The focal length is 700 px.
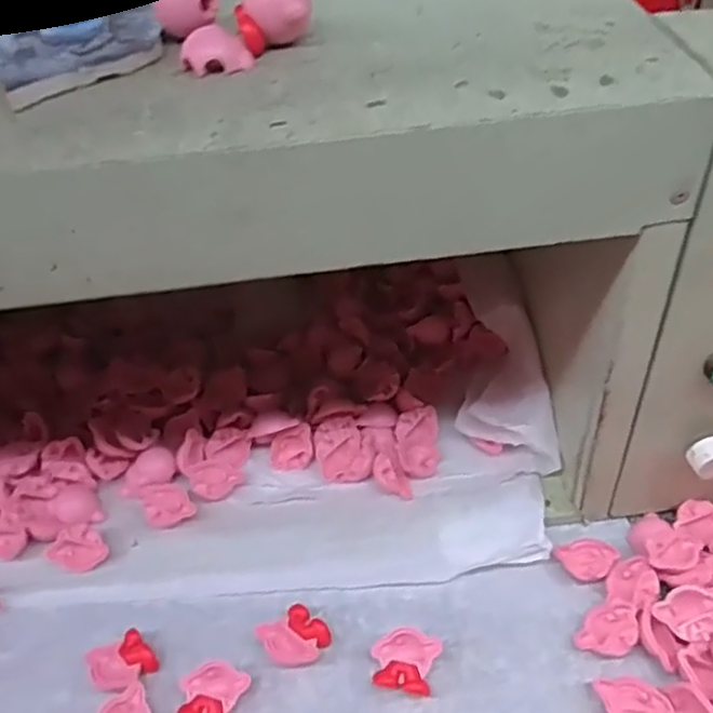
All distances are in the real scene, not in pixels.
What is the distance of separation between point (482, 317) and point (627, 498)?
0.527ft

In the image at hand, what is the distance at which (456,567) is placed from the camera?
435mm

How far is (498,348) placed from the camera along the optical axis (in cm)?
52.7

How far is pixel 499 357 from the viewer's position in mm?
522

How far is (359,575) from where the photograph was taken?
1.448ft

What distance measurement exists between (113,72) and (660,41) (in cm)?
23.3

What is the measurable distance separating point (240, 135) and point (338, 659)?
29.8 centimetres

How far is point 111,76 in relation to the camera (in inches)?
11.98

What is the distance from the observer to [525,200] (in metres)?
0.282

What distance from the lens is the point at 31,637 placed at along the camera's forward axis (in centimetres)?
43.3

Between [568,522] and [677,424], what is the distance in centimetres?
10.1

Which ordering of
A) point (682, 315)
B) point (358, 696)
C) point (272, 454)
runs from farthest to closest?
1. point (272, 454)
2. point (358, 696)
3. point (682, 315)

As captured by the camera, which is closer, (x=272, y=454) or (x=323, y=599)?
(x=323, y=599)

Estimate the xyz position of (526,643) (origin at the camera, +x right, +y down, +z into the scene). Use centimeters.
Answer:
(10.0, 16.9, 41.1)

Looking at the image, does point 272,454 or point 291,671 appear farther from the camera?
point 272,454

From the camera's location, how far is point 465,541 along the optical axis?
0.443 metres

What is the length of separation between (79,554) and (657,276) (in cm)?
37.3

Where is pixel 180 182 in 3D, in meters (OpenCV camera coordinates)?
(-0.067, -0.066, 0.265)

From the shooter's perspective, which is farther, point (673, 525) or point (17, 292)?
point (673, 525)

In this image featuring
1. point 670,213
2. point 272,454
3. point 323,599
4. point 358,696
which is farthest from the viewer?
point 272,454

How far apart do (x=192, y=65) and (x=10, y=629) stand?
0.358 meters

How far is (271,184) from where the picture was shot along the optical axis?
10.49 inches

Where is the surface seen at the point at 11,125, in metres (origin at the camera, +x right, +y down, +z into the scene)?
(-0.137, -0.091, 0.277)
